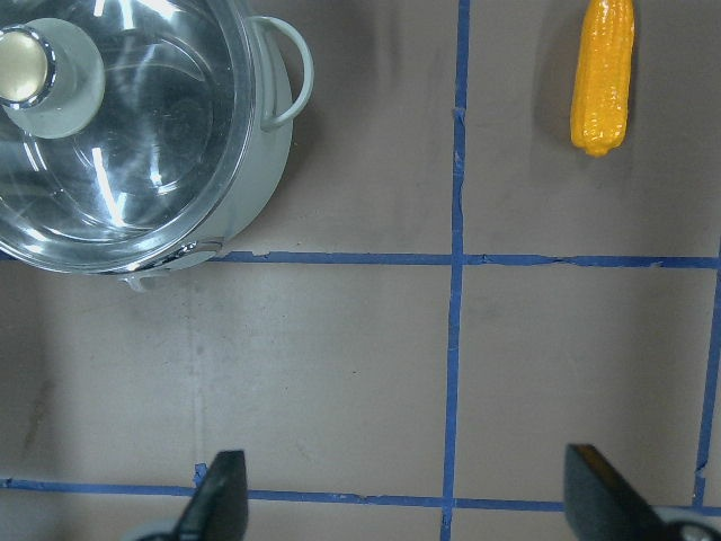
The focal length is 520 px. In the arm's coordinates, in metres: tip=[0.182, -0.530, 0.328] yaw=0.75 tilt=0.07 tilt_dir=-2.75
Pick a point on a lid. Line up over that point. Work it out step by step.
Lid: pixel (156, 113)
Spot straight below the gripper: (401, 309)
Gap right in the image: about -0.189 m
Gap up in the image: about 0.167 m
Image right, in the arm's axes = (cos(yaw), sin(yaw)) = (cos(0.75), sin(0.75)) = (0.732, 0.682)
Image up, in the arm's axes = (-sin(yaw), cos(yaw)) = (-0.682, 0.732)
Move = gap right * image right + gap up * image up = -0.189 * (0.732, 0.682) + 0.167 * (-0.682, 0.732) = (-0.252, -0.007) m
Target = tip + move = (0.182, -0.530) + (-0.252, -0.007) = (-0.070, -0.537) m
Length of the move = sqrt((-0.252)^2 + (-0.007)^2) = 0.252 m
Lined up to begin with (within 0.02 m)? 0.252 >= 0.02, so no
